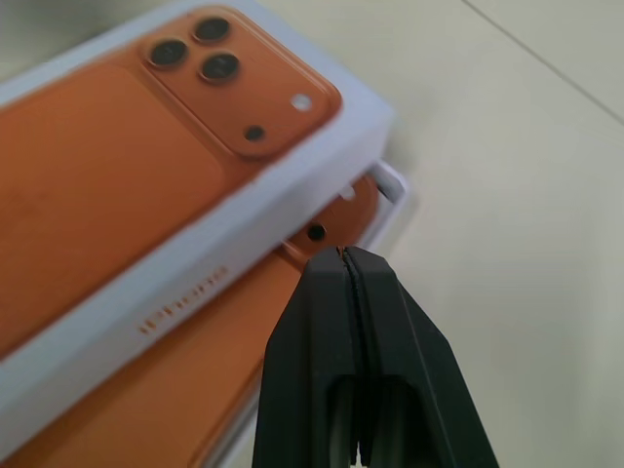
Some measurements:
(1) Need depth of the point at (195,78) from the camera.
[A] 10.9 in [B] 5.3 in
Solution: [B]
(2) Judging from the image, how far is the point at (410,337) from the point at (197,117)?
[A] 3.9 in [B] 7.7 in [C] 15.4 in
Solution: [A]
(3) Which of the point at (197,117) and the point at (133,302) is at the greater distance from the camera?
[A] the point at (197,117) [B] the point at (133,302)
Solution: [A]
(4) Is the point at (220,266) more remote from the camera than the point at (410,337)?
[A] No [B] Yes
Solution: [B]
